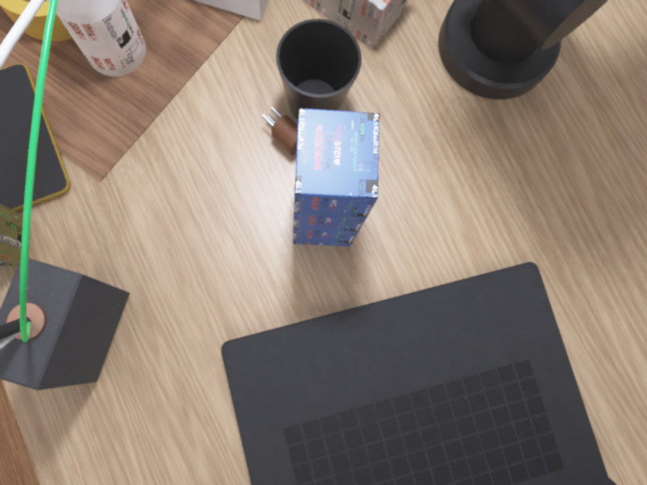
If you measured straight from the box at (x=335, y=175) to the point at (x=383, y=9) with a ruler, what would you get?
A) 0.26 meters
B) 0.47 meters
A)
I'm wondering how far the laptop at (x=417, y=392) is from the plug at (x=284, y=131).
A) 0.21 meters
B) 0.30 meters
B)
Give an estimate of the distance between the cup at (x=318, y=65) and the point at (x=340, y=327).
A) 1.16 meters
B) 0.29 meters
C) 0.58 meters
B)
Need the closer of the box at (x=335, y=175) and the cup at (x=318, y=65) to the camera.
A) the cup
B) the box
B)
Work out how far the plug at (x=284, y=131) is from the camera's viewpoint.
A) 0.59 meters
B) 0.36 meters
A)
Camera distance of the laptop at (x=417, y=392)?
A) 0.27 meters
B) 2.61 meters
C) 0.57 meters
D) 1.22 meters
C)
Compute the depth of the point at (x=340, y=327) in camera coordinates.
A) 1.82 meters
B) 1.03 meters
C) 0.58 meters
D) 0.33 meters
C)
